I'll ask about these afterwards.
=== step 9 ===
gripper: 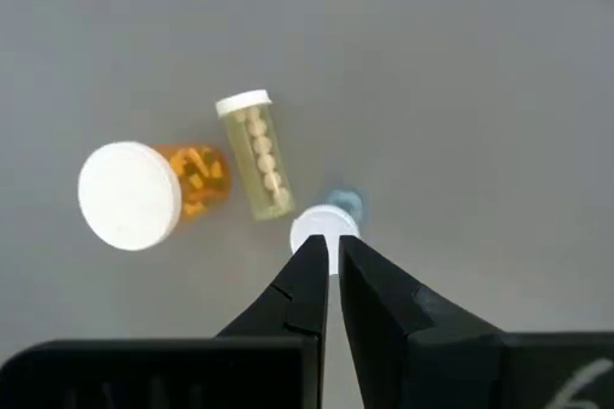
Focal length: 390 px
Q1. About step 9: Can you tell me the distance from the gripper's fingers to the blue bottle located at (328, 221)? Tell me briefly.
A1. About 5.6cm from the blue bottle located at (328, 221).

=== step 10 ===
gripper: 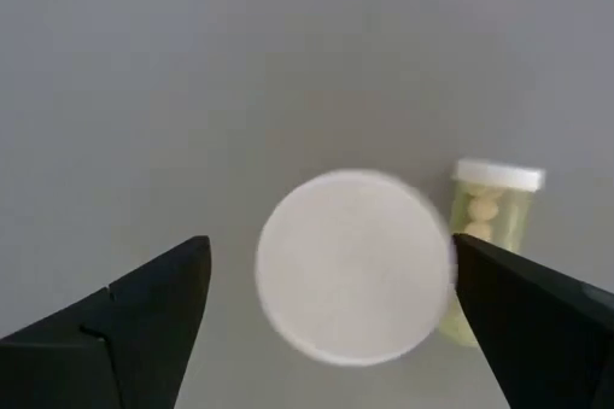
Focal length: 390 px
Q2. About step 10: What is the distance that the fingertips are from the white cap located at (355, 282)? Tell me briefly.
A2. My estimate: 2.4cm.

